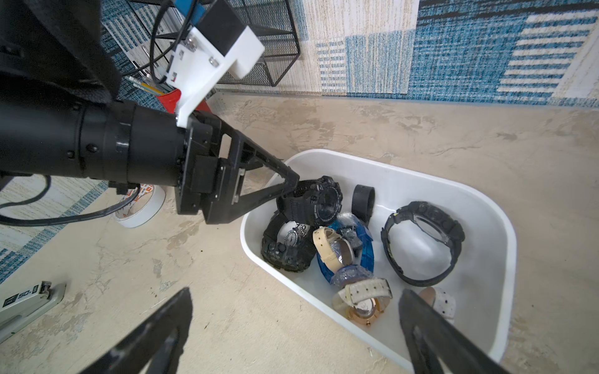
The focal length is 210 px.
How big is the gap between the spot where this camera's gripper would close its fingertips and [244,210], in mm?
99

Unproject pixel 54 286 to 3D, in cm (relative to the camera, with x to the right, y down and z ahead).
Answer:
(-42.4, 16.5, 36.7)

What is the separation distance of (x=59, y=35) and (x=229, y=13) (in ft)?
0.315

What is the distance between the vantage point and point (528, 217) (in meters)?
0.240

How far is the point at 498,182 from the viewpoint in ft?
0.896

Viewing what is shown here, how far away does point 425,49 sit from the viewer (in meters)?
0.382

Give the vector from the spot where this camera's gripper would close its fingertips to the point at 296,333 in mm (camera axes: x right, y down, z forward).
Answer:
(0, 101, 136)

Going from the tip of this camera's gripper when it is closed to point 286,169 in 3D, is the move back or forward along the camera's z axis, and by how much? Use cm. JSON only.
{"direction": "forward", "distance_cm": 10.0}

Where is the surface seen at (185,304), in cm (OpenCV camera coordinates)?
(-4.7, 4.8, 9.1)

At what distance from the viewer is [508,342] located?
0.604 ft

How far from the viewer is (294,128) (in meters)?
0.464

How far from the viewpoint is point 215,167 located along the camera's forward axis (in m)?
0.157

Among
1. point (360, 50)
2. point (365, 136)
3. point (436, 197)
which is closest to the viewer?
point (436, 197)

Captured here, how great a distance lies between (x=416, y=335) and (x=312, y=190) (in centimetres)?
16.3

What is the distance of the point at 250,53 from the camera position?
166 mm

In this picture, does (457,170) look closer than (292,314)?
No

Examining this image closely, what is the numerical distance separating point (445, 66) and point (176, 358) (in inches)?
20.23

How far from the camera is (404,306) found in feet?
0.303

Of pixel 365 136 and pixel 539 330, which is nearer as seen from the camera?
pixel 539 330

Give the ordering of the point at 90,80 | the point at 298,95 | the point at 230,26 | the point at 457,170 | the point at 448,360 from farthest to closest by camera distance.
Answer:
the point at 298,95 > the point at 457,170 > the point at 230,26 > the point at 90,80 > the point at 448,360

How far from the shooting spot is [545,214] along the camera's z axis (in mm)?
237

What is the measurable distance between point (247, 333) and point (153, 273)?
19.0 cm

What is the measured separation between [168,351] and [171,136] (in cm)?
12.9

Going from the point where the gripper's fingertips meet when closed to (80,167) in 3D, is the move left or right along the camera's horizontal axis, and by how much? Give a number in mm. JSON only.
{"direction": "left", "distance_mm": 139}

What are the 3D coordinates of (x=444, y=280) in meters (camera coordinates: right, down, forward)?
(0.157, 0.094, 0.221)

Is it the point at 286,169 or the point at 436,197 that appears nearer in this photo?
the point at 286,169

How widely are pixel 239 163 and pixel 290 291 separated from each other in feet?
0.570
